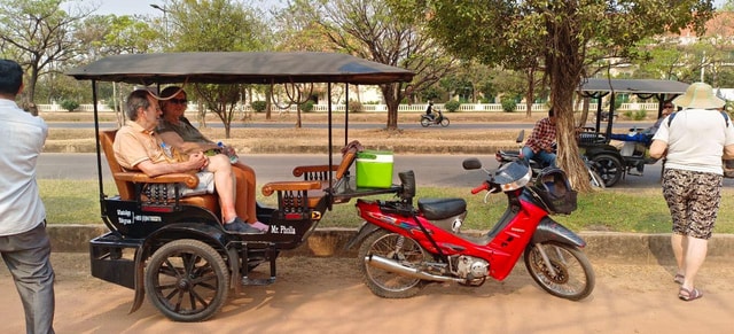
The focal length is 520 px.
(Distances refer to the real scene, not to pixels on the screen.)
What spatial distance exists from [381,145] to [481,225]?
30.2 ft

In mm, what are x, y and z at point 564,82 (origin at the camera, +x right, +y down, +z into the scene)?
(2753, -1181, 7223)

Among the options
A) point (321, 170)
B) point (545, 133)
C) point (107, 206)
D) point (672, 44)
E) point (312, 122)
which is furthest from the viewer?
point (312, 122)

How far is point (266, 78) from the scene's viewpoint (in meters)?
4.38

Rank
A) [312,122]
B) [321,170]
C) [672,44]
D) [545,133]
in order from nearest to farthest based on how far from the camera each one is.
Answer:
[321,170] < [545,133] < [672,44] < [312,122]

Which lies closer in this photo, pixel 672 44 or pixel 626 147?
pixel 626 147

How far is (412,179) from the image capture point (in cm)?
408

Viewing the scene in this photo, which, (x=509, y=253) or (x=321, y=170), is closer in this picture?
(x=509, y=253)

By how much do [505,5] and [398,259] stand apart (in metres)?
3.91

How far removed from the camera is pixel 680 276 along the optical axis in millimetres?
4395

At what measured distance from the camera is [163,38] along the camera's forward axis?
1873 centimetres

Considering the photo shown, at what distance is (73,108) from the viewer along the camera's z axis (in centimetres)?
3928

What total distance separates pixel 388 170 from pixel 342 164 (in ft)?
1.21

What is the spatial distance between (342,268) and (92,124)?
28.4 m

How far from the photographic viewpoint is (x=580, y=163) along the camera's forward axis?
7.48 meters

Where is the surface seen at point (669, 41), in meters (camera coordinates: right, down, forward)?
(13.05, -5.40, 22.42)

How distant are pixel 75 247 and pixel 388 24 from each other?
44.8 feet

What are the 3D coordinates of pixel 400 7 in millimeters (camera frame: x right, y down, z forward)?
(451, -2127, 6926)

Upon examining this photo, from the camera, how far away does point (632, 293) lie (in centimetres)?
420

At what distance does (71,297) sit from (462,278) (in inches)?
121

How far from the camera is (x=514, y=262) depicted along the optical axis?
3990mm

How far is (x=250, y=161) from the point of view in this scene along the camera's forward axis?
1261 cm

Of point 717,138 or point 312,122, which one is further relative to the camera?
point 312,122
